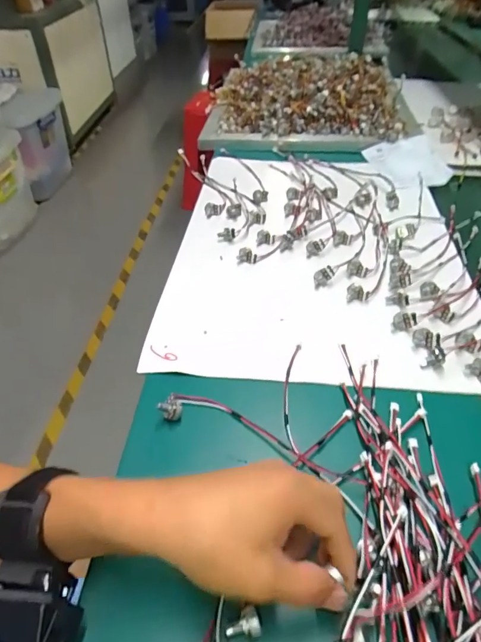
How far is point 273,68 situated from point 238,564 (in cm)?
95.4

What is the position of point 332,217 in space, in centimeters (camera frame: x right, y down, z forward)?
(12.8, -14.3, 59.1)

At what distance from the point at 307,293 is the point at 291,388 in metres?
0.139

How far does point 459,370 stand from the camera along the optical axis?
0.395m

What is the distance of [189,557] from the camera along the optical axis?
0.218 metres

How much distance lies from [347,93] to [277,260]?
0.471m

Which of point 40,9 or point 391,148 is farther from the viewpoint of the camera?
point 40,9

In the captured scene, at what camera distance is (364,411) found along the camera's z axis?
36.6 centimetres

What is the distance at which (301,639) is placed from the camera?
0.283 meters

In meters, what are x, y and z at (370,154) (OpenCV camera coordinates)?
(0.228, -0.292, 0.751)

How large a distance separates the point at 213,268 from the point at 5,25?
214.2 centimetres

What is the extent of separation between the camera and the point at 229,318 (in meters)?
0.465

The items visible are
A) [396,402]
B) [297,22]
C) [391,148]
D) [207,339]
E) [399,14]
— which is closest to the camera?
[396,402]

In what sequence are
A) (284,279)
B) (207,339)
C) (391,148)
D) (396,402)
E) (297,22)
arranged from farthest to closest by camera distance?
(297,22), (391,148), (284,279), (207,339), (396,402)

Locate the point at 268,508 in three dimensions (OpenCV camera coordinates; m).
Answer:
(0.014, 0.098, 0.224)

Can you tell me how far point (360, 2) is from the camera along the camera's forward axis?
3.777 ft

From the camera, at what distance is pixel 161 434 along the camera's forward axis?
36.7 cm

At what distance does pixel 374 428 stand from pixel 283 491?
0.145m

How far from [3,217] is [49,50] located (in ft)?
2.974

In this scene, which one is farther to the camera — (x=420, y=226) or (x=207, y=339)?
(x=420, y=226)

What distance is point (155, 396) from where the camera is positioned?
1.270 ft

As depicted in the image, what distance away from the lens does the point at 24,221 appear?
1867mm

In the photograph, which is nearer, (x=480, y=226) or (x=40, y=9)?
(x=480, y=226)
